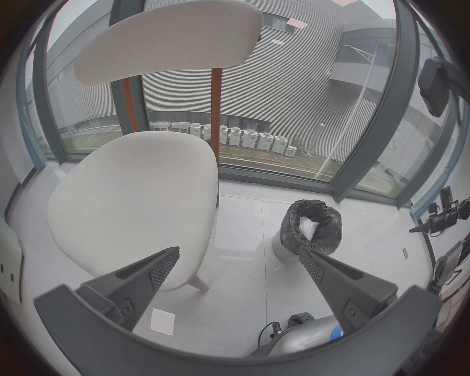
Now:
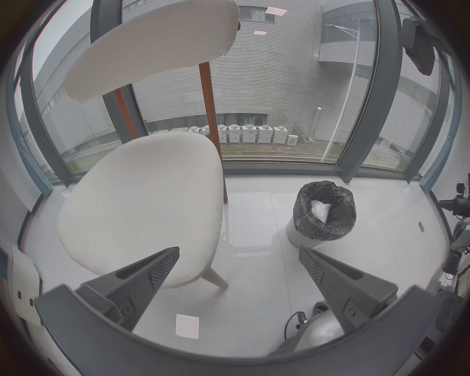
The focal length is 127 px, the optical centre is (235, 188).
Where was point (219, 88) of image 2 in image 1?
[227, 89]
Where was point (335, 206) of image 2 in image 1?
[323, 225]
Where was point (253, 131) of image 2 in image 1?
[253, 137]
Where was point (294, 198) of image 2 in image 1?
[284, 212]
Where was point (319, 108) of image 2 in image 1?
[321, 124]
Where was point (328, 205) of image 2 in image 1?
[316, 224]
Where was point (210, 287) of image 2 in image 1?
[190, 287]
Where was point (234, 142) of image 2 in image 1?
[234, 145]
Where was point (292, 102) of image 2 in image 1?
[297, 116]
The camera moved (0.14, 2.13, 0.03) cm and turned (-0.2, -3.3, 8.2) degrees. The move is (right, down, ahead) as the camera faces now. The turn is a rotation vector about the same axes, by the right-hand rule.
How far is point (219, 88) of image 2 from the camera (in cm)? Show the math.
Same point in image 1: (227, 89)
Lens distortion: too large to triangulate
Depth: about 54.3 cm
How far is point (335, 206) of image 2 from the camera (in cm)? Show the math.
Same point in image 1: (323, 225)
Lens distortion: too large to triangulate
Depth: about 44.0 cm
